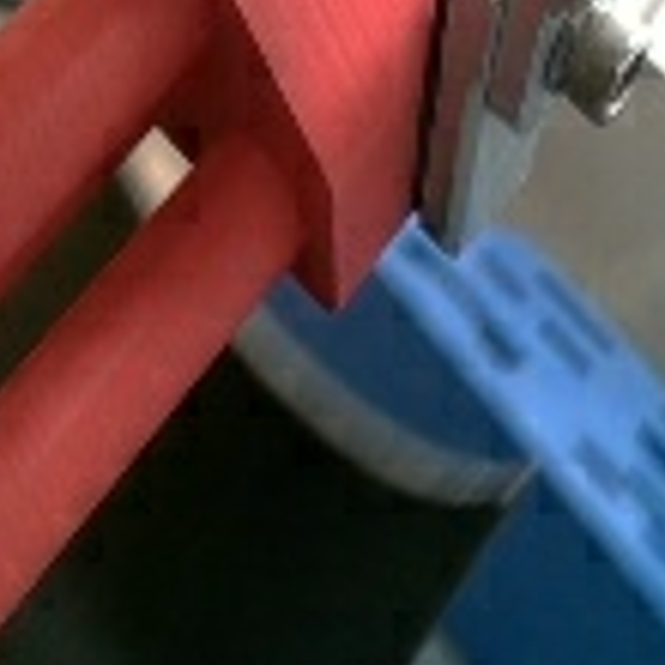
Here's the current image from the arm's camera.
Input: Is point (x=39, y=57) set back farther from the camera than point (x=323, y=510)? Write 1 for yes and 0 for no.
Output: 0
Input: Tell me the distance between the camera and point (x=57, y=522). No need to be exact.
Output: 11 centimeters.
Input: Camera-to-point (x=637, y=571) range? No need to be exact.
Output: 25 centimeters.
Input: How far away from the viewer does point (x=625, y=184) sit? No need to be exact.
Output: 56 centimeters.
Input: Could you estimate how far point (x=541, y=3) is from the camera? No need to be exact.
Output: 10 centimeters.
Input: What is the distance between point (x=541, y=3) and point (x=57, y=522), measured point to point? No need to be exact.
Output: 7 centimeters.
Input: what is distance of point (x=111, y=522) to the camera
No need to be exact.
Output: 18 centimeters.
